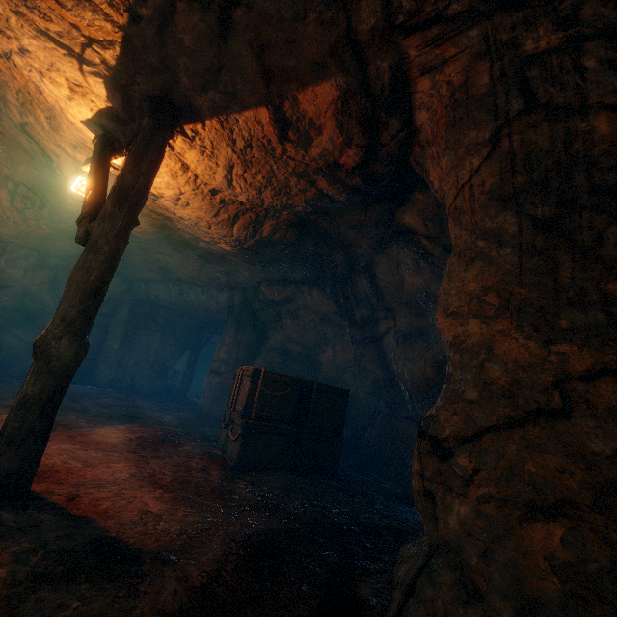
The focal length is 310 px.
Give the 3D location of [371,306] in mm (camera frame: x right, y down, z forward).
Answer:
(1873, -71, 9148)

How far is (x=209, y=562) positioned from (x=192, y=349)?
17.4 metres

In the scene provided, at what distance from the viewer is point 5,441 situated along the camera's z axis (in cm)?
288

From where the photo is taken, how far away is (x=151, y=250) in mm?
10828

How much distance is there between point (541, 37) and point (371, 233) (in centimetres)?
457

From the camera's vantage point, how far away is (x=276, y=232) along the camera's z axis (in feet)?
23.6

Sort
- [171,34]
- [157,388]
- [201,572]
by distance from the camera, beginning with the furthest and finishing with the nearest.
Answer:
[157,388], [171,34], [201,572]

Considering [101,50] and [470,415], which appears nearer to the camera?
[470,415]

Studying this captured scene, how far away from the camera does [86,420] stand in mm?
6738

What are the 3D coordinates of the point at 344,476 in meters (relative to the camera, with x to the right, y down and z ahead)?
(0.73, 3.39, 6.21)

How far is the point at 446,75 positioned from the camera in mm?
3137

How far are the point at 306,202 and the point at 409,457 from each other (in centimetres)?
564

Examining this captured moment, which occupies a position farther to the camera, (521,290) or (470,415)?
(521,290)

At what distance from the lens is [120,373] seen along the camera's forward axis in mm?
14484

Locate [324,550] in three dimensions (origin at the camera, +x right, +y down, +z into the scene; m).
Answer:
(0.15, 2.35, 2.99)

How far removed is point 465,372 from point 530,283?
83 centimetres

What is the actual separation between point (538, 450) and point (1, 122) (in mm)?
9409

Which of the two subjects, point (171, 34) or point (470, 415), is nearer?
point (470, 415)

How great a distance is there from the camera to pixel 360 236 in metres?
7.22

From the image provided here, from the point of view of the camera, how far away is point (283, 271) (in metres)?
10.0

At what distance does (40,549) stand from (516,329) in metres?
3.70

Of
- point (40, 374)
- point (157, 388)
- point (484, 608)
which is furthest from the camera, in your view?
point (157, 388)

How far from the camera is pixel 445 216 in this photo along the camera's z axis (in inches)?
194
